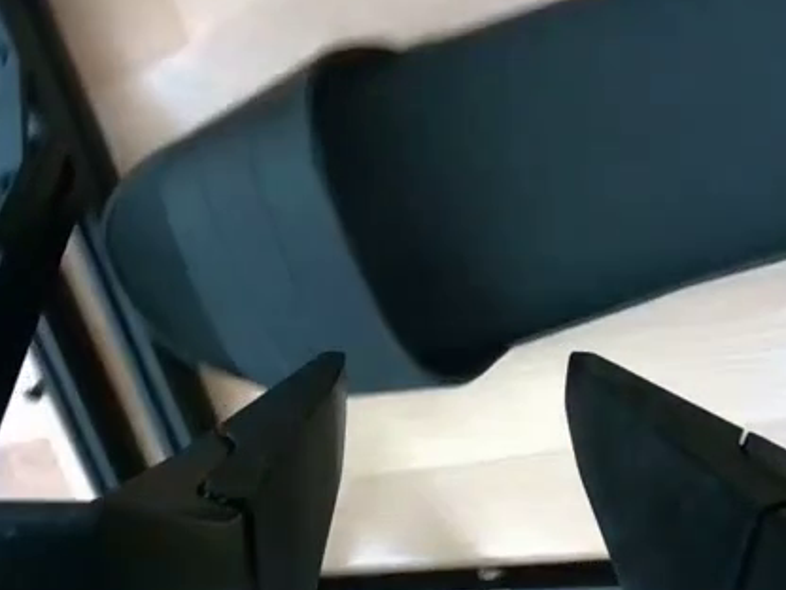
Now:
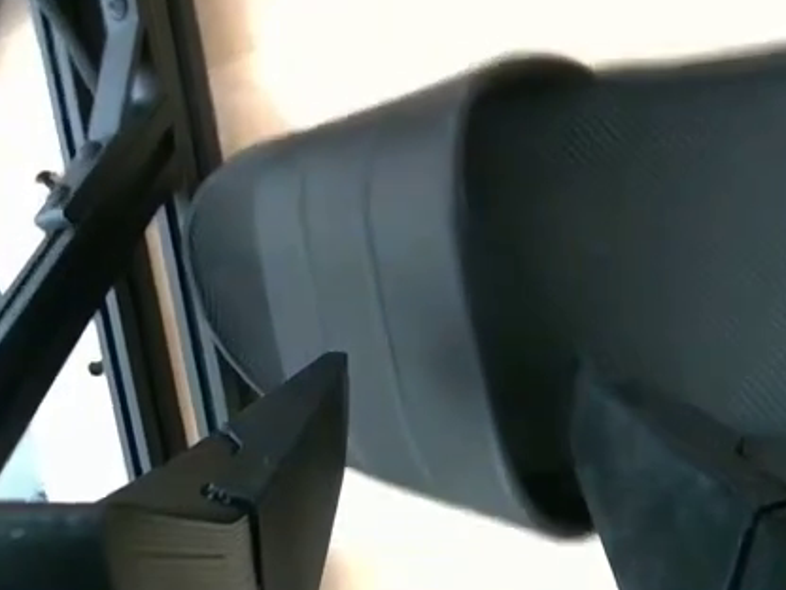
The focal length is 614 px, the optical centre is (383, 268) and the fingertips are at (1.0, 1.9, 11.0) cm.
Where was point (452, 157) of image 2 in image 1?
[310, 130]
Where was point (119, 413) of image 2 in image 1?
[68, 425]
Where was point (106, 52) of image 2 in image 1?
out of view
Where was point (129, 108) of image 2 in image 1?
[27, 144]
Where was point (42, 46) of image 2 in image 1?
out of view
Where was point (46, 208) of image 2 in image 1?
out of view
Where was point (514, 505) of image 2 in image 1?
[419, 376]
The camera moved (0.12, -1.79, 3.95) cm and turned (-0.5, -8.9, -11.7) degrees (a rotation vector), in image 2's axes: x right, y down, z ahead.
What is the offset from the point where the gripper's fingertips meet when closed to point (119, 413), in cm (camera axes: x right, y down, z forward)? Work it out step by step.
Same point in image 1: (68, 425)
Lens distortion: small
With the camera's turn undone = (68, 425) rotated by (0.5, 8.9, 11.7) degrees = (158, 356)
Parallax in y = 356 - 413 = -57 px
Pixels from centre = 356 - 268 = 88 px
Depth = (focal length * move down - pixels from centre * move ahead) / parallax = (614 * (-1.79) - 88 * 3.95) / (-57) = (-1099.06 - 347.6) / (-57) = -1446.66 / (-57) = 25.4 cm
Right of the camera = (x - centre x) * depth / focal length = (119 - 383) * 25.4 / 614 = -10.9 cm
Down from the camera = (y - centre y) * depth / focal length = (413 - 268) * 25.4 / 614 = 6.0 cm
Offset = (right, down, depth) - fingertips = (-10.9, 6.0, 25.4) - (1.0, 1.9, 11.0) = (-11.9, 4.1, 14.4) cm
Between the fingers? no
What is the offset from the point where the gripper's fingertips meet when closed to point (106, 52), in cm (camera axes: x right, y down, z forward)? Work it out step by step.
Same point in image 1: out of view, so can't triangulate
Estimated depth ~ 21.0 cm
Right of the camera ~ -9.6 cm
Down from the camera ~ -7.5 cm
Offset = (right, down, depth) - fingertips = (-9.6, -7.5, 21.0) - (1.0, 1.9, 11.0) = (-10.6, -9.4, 10.0) cm
Between the fingers? no
